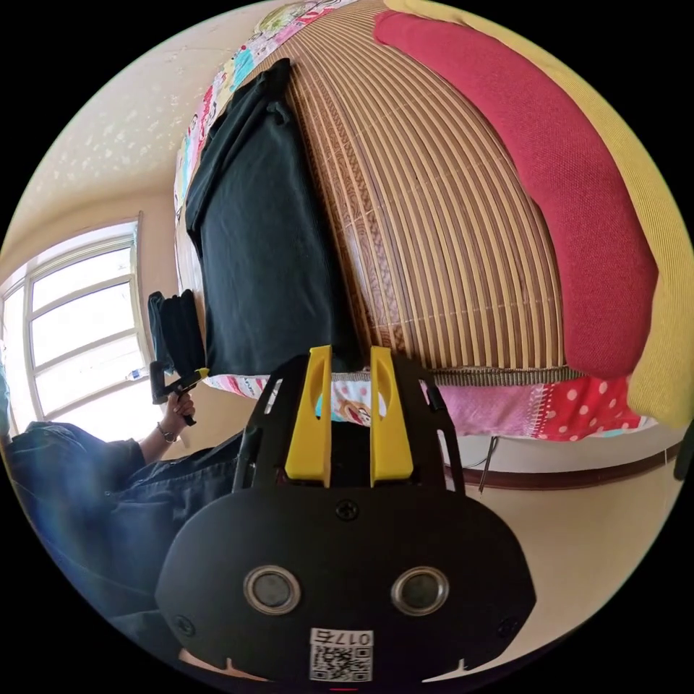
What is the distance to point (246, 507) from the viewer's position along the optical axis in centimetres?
4.3

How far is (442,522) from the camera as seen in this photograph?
0.133ft

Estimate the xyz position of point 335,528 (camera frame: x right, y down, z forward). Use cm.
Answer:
(-0.3, 4.4, 4.1)

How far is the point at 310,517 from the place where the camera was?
0.140 ft

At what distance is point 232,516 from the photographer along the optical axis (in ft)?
0.131

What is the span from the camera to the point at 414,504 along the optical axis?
0.045 metres

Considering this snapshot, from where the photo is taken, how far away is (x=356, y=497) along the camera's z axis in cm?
4.8

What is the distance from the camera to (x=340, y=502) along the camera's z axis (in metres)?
0.047

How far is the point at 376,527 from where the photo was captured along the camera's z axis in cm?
4.1

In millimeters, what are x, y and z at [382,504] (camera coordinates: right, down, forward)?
(9, 41, 46)

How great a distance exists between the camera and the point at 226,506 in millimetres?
42
